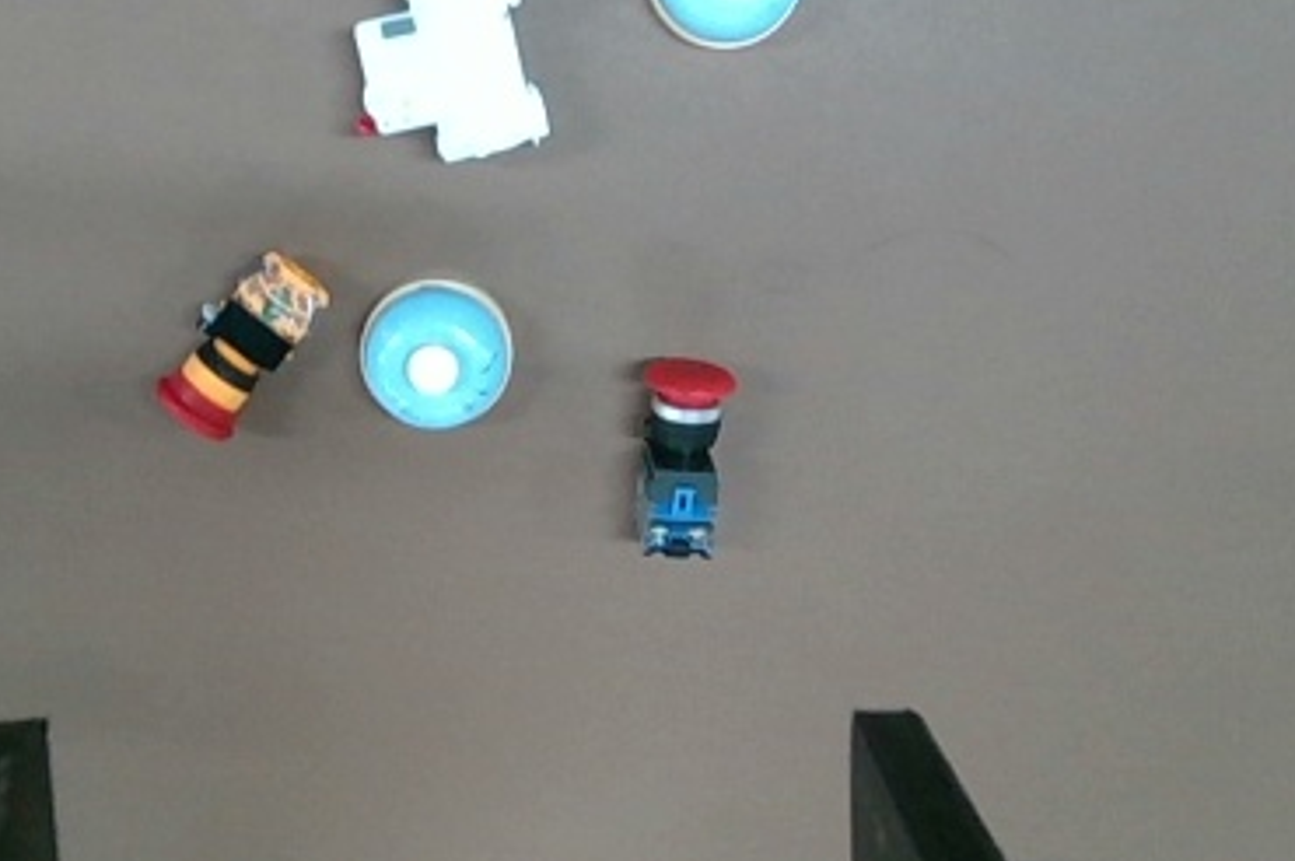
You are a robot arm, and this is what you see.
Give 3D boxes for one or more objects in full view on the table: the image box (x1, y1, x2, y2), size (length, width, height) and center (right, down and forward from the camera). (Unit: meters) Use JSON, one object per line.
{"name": "light blue round lid", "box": [360, 280, 514, 430], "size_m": [0.059, 0.058, 0.041], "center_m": [-0.086, -0.033, 0.556]}
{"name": "blue toy figure", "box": [640, 357, 738, 560], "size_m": [0.078, 0.033, 0.037], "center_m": [0.013, 0.009, 0.581]}

